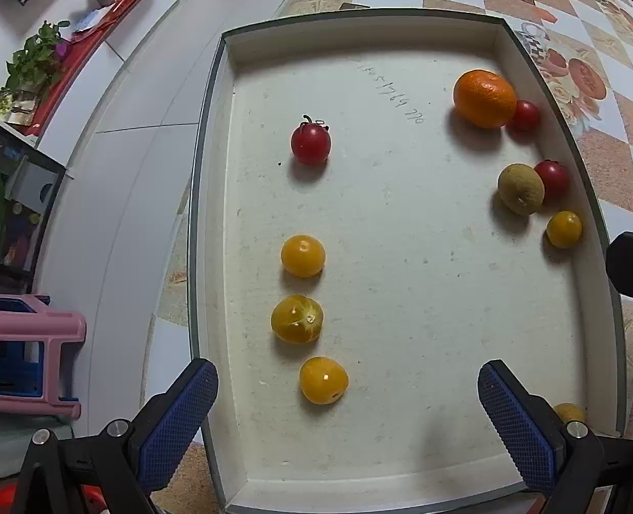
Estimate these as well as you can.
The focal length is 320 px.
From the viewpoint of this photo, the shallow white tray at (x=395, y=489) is 0.122 m away.
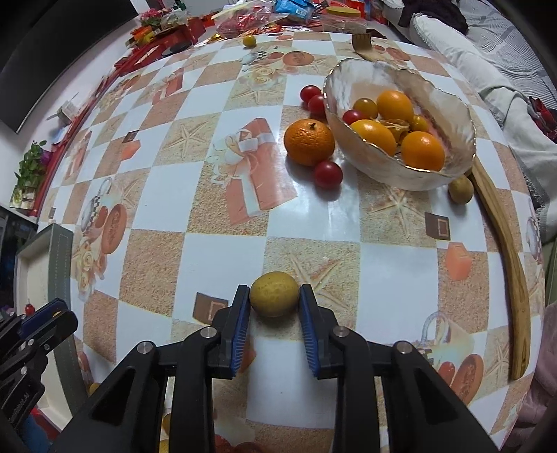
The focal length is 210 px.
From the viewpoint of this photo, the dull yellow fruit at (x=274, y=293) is 0.108 m away.
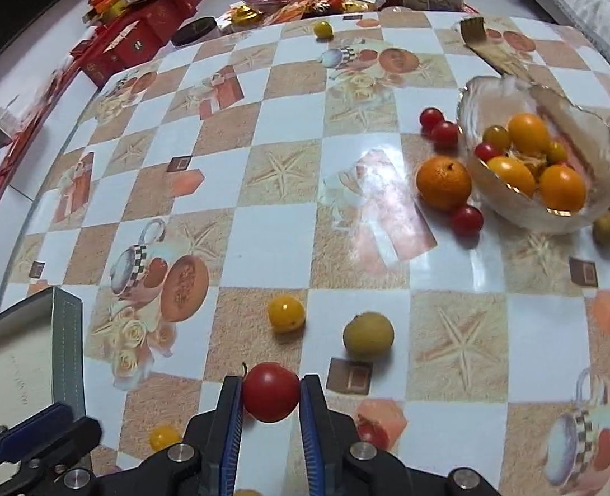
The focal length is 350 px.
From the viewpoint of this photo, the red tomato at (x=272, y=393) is 0.106 m away.
